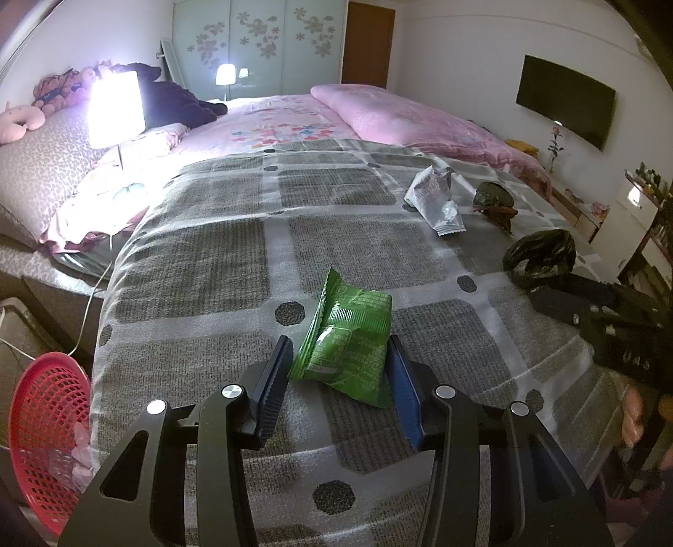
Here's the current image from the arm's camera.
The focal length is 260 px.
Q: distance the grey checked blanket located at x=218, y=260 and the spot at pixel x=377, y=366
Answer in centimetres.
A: 12 centimeters
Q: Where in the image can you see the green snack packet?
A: x=346, y=337
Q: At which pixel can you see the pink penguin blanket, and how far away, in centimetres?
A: I'd need a view that shows the pink penguin blanket, and this one doesn't.
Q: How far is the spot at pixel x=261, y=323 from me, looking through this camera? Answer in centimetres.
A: 14 centimeters
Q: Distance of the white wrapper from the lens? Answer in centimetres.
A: 22 centimeters
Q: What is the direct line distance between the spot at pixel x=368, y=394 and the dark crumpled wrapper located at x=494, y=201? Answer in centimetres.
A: 23 centimeters
